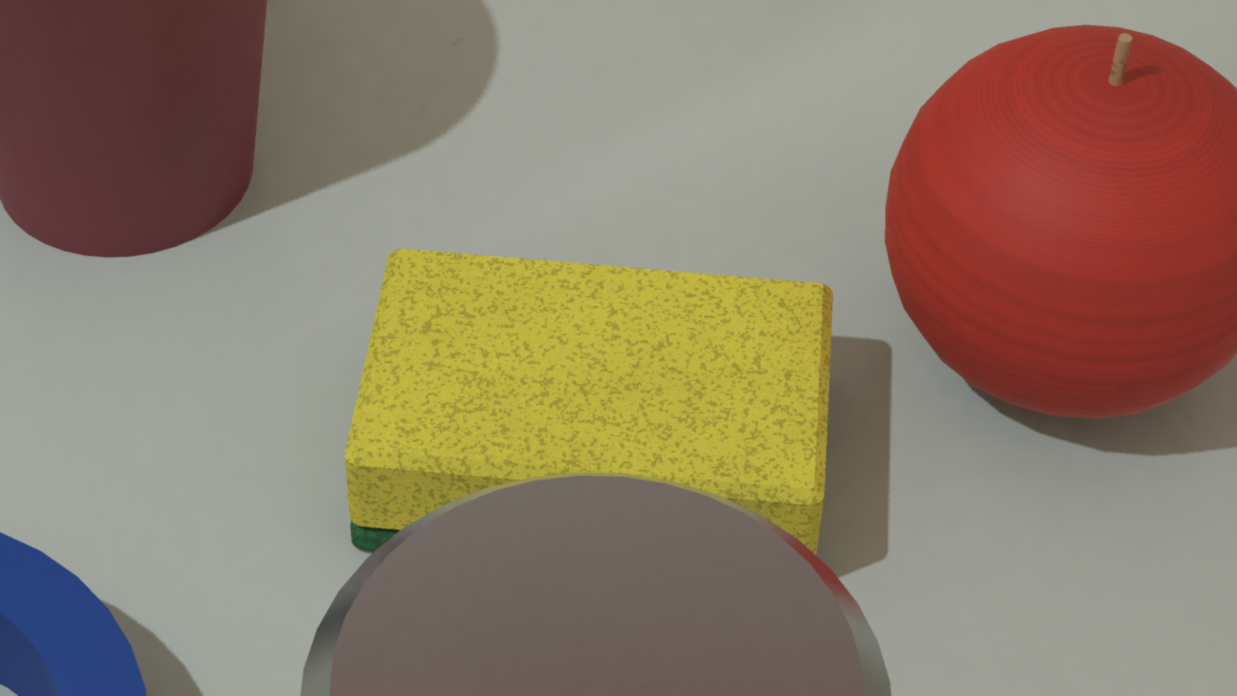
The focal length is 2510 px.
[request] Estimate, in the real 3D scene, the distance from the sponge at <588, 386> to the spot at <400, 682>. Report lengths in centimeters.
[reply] My estimate is 15.4 centimeters.
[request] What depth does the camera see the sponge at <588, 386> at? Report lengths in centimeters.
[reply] The depth is 45.7 centimeters.
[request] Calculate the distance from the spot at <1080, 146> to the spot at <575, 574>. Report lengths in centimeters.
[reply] ~16.5 centimeters
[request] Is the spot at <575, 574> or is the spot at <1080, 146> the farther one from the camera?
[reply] The spot at <1080, 146>.
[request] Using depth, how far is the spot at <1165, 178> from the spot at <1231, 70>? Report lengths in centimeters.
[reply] It comes to 13.3 centimeters.
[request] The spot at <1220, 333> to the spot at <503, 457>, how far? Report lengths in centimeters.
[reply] Around 13.2 centimeters, point to point.
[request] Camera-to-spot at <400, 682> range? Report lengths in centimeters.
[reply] Somewhere near 30.9 centimeters.
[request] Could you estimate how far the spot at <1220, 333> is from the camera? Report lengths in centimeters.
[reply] 45.5 centimeters or so.
